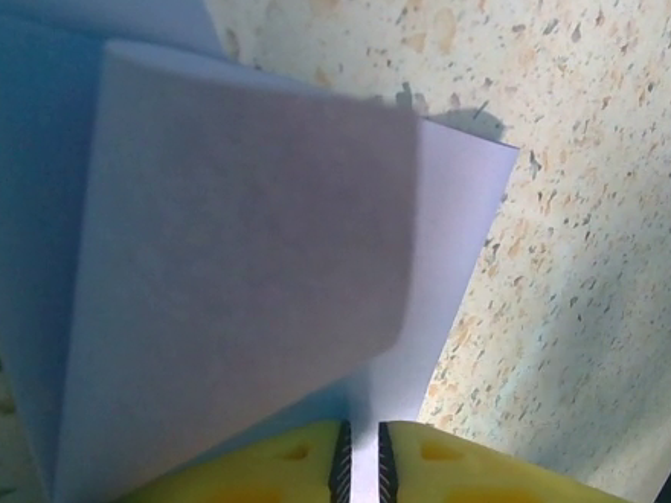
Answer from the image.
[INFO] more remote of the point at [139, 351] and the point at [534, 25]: The point at [534, 25]
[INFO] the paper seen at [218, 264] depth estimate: 0.064 meters
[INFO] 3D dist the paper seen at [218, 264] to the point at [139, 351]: 0.012 meters
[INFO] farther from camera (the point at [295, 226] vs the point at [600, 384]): The point at [600, 384]
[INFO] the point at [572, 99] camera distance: 0.104 meters
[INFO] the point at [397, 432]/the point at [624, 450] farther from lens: The point at [624, 450]
